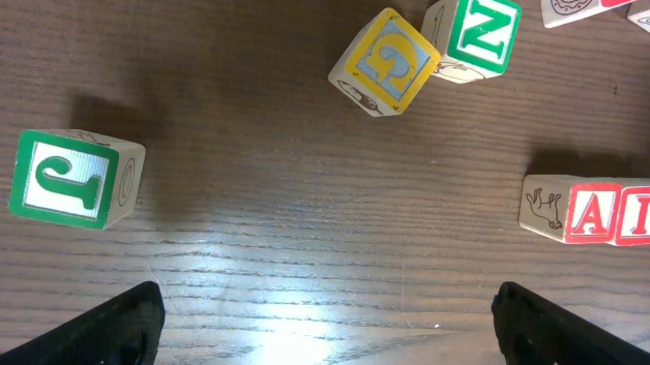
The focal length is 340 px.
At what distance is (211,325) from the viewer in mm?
164

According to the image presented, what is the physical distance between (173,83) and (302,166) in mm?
67

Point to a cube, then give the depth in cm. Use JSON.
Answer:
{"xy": [589, 214], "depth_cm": 16.1}

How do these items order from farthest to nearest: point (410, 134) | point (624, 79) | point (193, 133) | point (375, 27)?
point (624, 79) > point (410, 134) > point (193, 133) > point (375, 27)

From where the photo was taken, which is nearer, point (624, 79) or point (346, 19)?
point (346, 19)

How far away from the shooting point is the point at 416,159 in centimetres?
17.1

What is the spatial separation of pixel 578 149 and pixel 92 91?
24.7 centimetres

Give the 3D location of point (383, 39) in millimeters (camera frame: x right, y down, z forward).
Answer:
(22, -55, 128)

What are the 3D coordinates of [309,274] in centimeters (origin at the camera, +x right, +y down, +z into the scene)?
(-0.8, 4.6, 17.0)

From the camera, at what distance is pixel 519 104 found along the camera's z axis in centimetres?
17.8

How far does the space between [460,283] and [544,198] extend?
0.064 m

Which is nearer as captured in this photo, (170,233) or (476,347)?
(170,233)

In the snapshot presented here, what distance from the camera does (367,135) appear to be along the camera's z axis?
16.4 cm

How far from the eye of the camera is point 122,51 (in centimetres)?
13.8

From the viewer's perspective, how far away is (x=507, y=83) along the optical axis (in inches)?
6.88

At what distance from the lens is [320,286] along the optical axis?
172 mm

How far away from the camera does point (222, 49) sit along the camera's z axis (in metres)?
0.145

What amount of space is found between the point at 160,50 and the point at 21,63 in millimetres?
53
